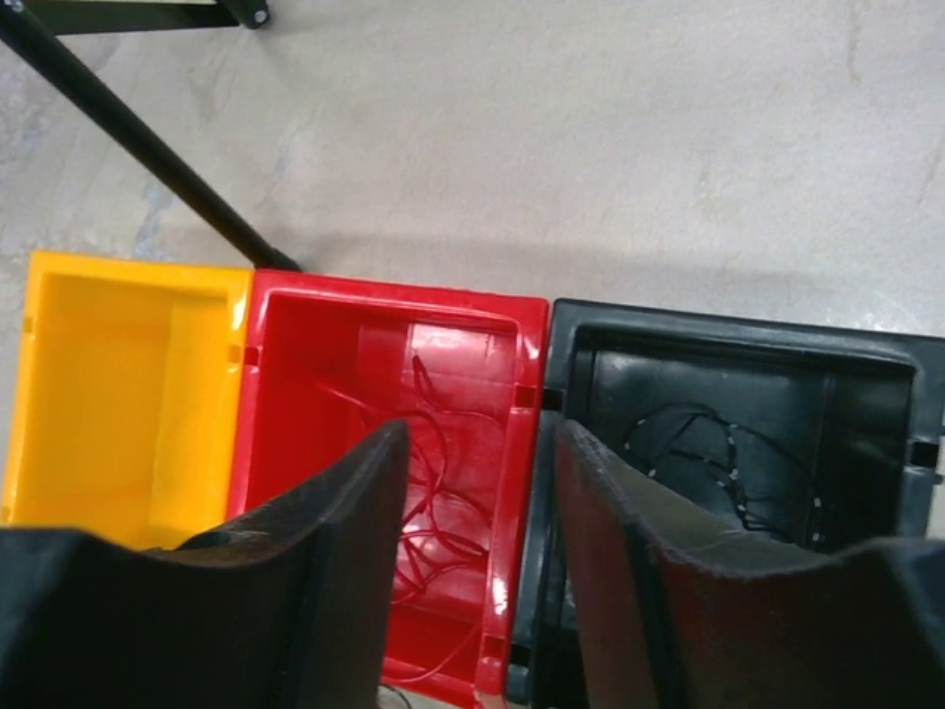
Is the target, the yellow bin at x=120, y=457, left or right of where the fingers are? -> left
In order to align with the red bin at x=346, y=355, should the arm translate left or right? -> left
gripper has to go right for the black bin at x=821, y=420? -> yes
